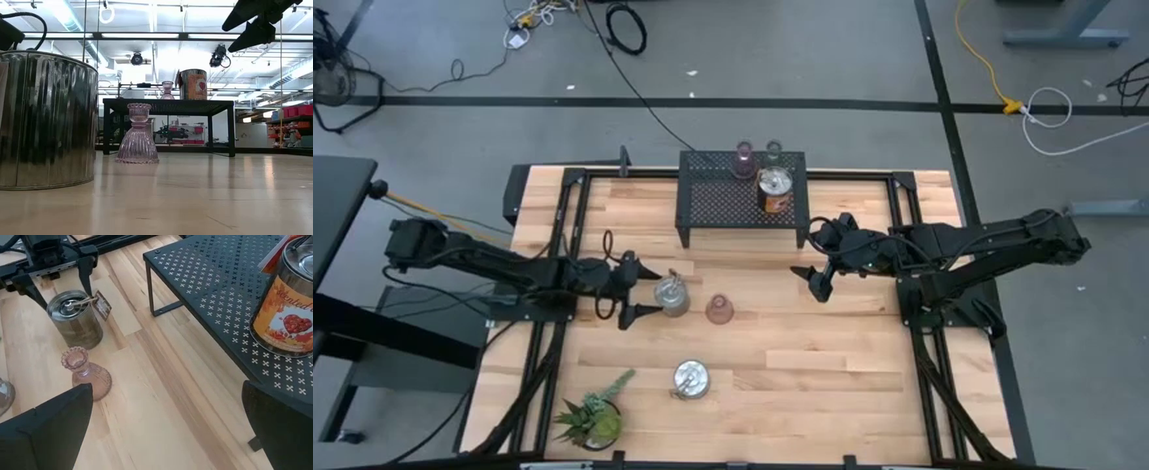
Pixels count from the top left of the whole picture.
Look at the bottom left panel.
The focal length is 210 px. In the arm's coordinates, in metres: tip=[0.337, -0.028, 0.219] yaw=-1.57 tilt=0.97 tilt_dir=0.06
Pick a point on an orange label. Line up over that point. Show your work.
Orange label: pixel (300, 297)
Going straight down, the gripper lands at: (171, 460)
Gap right in the image: about 0.112 m
Gap up in the image: about 0.090 m
Image right, in the arm's axes = (cos(yaw), sin(yaw)) = (cos(-1.57), sin(-1.57)) = (0.001, -1.000)
Image up, in the arm's axes = (-sin(yaw), cos(yaw)) = (1.000, 0.001)
Move = gap right * image right + gap up * image up = 0.112 * (0.001, -1.000) + 0.090 * (1.000, 0.001) = (0.090, -0.112) m
Goal = tip + move = (0.337, -0.028) + (0.090, -0.112) = (0.427, -0.140) m
Distance to move = sqrt(0.090^2 + (-0.112)^2) = 0.144 m
Lined up before moving (within 0.02 m)? 0.144 >= 0.02, so no
